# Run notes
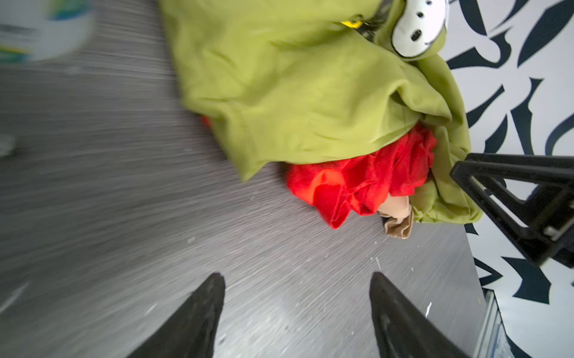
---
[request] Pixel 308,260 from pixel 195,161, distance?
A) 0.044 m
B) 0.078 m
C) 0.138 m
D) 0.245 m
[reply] C) 0.138 m
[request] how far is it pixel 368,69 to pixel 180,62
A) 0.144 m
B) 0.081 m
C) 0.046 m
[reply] A) 0.144 m
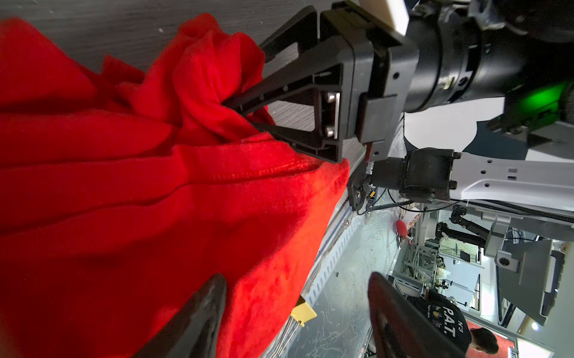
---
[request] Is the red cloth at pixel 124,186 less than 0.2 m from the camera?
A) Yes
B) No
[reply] A) Yes
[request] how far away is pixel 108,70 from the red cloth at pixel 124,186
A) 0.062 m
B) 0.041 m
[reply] A) 0.062 m
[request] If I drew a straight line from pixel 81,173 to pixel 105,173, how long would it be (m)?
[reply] 0.008 m
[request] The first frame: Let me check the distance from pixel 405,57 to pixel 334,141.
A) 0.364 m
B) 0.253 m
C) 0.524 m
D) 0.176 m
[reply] D) 0.176 m
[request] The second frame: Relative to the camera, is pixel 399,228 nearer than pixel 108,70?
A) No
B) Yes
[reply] A) No
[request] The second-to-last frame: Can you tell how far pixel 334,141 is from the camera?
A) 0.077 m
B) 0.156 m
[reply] B) 0.156 m
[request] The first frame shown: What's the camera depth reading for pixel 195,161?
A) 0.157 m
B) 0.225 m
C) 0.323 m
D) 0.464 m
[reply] A) 0.157 m
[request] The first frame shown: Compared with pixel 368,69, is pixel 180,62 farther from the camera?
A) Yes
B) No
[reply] B) No
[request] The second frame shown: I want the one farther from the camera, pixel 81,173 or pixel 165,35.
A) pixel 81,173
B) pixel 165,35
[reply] B) pixel 165,35
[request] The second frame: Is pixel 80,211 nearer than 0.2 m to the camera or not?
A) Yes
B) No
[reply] A) Yes
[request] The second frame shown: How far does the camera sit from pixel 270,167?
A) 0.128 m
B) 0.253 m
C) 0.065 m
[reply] A) 0.128 m
